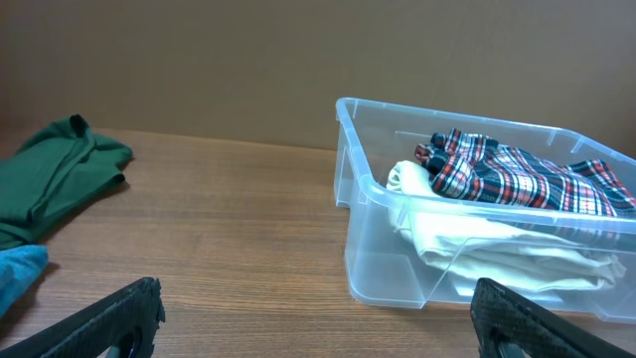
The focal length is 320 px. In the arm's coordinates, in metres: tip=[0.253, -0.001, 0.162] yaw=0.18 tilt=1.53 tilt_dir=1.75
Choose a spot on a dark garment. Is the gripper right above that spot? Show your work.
Dark garment: at (61, 170)
Spot straight below the gripper: below the picture
Gap right in the picture ≈ -0.285 m
Gap up in the picture ≈ 0.262 m
Picture right, in the arm's axes = (cos(yaw), sin(yaw)) = (cos(0.18), sin(0.18)) = (0.984, 0.179)
Picture up, in the arm's axes = (-sin(yaw), cos(yaw)) = (-0.179, 0.984)
Move = gap right × picture right + gap up × picture up = -0.285 × (0.984, 0.179) + 0.262 × (-0.179, 0.984) = (-0.327, 0.207) m
Goal = tip + move = (0.253, -0.001) + (-0.327, 0.207) = (-0.074, 0.206) m
Length of the move = √((-0.327)² + 0.207²) = 0.387 m
Lined up (within 0.02 m)? 0.387 ≥ 0.02, so no
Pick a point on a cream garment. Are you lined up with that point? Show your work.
Cream garment: at (513, 255)
Spot straight below the gripper: below the picture
Gap right in the picture ≈ 0.173 m
Gap up in the picture ≈ 0.136 m
Picture right, in the arm's axes = (cos(yaw), sin(yaw)) = (cos(0.18), sin(0.18)) = (0.984, 0.179)
Picture up, in the arm's axes = (-sin(yaw), cos(yaw)) = (-0.179, 0.984)
Move = gap right × picture right + gap up × picture up = 0.173 × (0.984, 0.179) + 0.136 × (-0.179, 0.984) = (0.146, 0.165) m
Goal = tip + move = (0.253, -0.001) + (0.146, 0.165) = (0.399, 0.164) m
Length of the move = √(0.146² + 0.165²) = 0.220 m
Lined up (within 0.02 m)? 0.220 ≥ 0.02, so no
